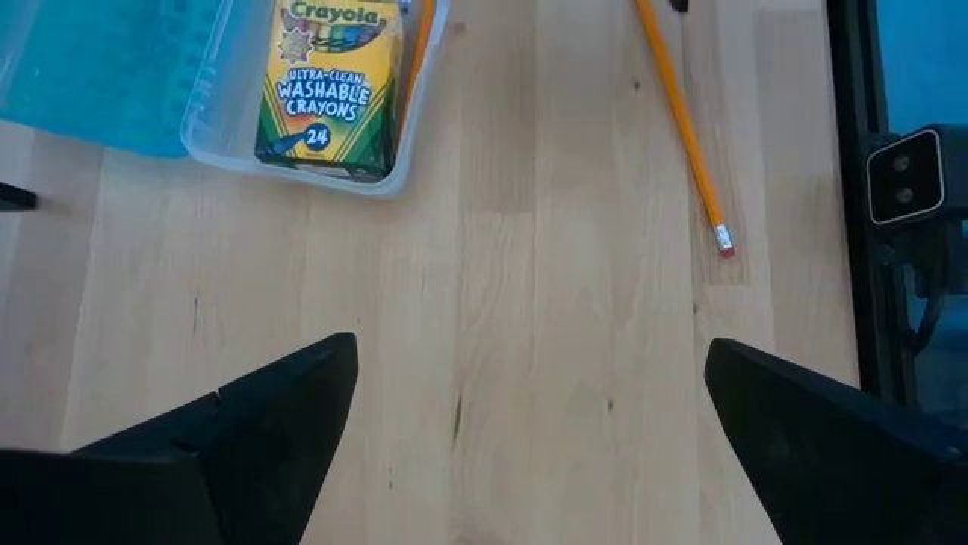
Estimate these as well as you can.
Scanning the gripper right-to-left across the camera view, does it line up with the blue lid before or after crossing where it is now? after
Sorting detections by x descending, would the yellow-green crayon box at pixel 327,133 come after or before an object sitting exactly at the image centre? after
